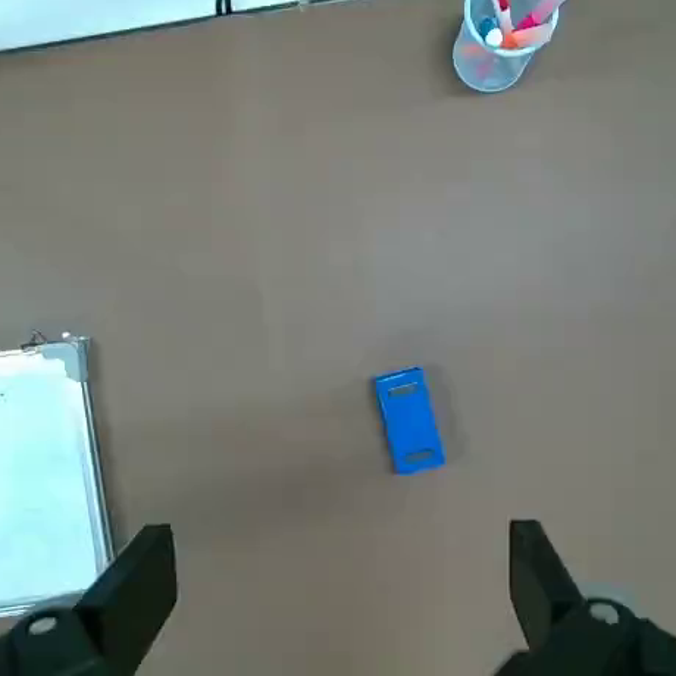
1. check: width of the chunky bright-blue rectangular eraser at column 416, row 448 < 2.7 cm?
No.
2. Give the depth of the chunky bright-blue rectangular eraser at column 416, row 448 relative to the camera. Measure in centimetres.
60.6 cm.
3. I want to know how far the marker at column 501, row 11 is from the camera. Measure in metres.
0.538 m.
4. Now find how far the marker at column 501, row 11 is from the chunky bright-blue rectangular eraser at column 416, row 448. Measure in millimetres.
443 mm.
